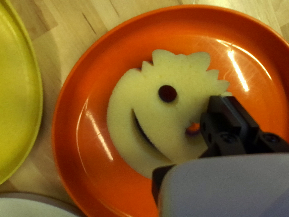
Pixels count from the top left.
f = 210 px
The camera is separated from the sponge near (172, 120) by one hundred sixty-two millimetres.
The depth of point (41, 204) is two hundred thirty-four millimetres.
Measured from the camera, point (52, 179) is two hundred thirty-one millimetres away.
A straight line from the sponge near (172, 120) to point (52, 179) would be one hundred fifty-six millimetres long.
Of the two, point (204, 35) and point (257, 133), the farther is point (204, 35).
